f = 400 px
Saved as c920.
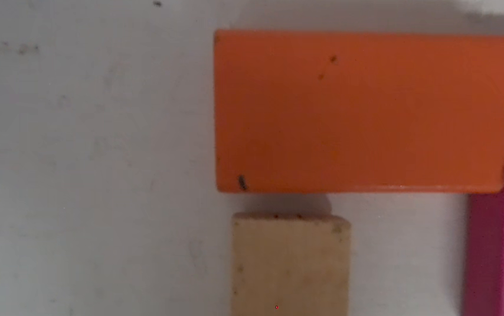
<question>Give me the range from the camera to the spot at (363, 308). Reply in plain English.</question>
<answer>The spot at (363, 308) sits about 9.4 cm away.</answer>
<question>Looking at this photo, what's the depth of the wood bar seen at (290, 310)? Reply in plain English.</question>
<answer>Maybe 7.8 cm.</answer>
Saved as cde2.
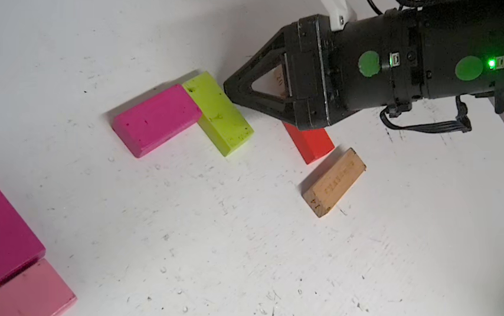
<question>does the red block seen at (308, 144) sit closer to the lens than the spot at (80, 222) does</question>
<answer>No.</answer>
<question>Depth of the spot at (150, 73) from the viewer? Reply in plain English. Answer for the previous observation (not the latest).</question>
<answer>The camera is 9.4 cm from the spot at (150, 73).</answer>
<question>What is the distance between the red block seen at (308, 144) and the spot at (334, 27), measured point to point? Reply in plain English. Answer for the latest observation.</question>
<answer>approx 10.8 cm</answer>
